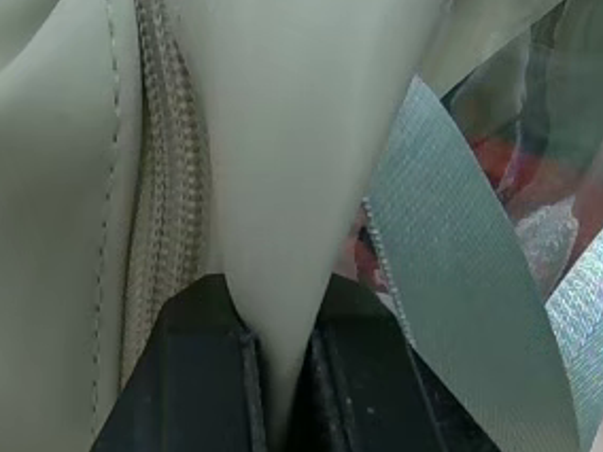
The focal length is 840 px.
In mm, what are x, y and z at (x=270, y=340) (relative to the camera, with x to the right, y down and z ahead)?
(-3, 11, 78)

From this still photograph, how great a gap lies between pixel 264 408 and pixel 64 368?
41mm

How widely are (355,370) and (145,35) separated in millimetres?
50

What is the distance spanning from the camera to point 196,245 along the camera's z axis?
0.324 feet

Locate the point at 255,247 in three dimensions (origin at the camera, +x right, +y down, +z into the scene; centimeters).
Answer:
(-0.5, 0.2, 8.3)

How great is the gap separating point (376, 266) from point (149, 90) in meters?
0.04

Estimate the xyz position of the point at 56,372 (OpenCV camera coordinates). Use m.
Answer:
(-0.032, 0.019, 0.108)

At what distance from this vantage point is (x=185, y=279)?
100mm

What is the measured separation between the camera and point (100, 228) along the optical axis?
0.10 m

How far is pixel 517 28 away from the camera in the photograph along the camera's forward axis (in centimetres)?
14.6

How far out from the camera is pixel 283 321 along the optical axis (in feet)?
0.25

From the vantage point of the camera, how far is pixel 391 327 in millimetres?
76

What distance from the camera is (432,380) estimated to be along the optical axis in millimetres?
70

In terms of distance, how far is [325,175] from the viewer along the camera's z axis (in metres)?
0.08

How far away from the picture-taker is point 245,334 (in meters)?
0.08
